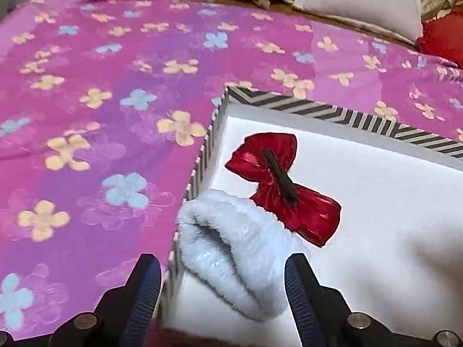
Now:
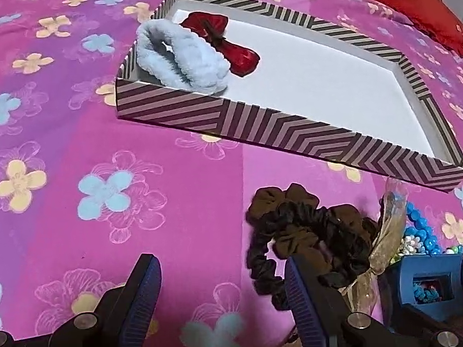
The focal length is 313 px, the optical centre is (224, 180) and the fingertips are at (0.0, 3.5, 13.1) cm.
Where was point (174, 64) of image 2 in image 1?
[231, 265]
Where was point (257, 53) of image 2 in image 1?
[336, 201]
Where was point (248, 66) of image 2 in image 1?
[328, 228]
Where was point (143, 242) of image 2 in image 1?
out of view
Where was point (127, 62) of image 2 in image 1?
[172, 262]
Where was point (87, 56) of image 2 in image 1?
[112, 216]
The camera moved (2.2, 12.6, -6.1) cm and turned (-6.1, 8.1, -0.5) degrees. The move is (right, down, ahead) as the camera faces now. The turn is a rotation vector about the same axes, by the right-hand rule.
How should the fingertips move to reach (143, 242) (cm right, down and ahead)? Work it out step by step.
Same point in image 1: out of view, so can't triangulate
Depth by eye ~ 17.7 cm
Right of the camera ~ -4.7 cm
Down from the camera ~ 3.6 cm
From the fingertips = (right, down, depth) - fingertips = (-4.7, 3.6, 17.7) - (0.0, 3.5, 13.1) = (-4.7, 0.1, 4.6) cm
Between the fingers? no
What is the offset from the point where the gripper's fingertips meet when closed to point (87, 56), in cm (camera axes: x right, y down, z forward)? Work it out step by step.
Same point in image 1: (112, 216)
Lens distortion: too large to triangulate
Depth by eye ~ 27.3 cm
Right of the camera ~ -13.6 cm
Down from the camera ~ -12.4 cm
From the fingertips = (right, down, depth) - fingertips = (-13.6, -12.4, 27.3) - (0.0, 3.5, 13.1) = (-13.6, -15.9, 14.2) cm
Between the fingers? no
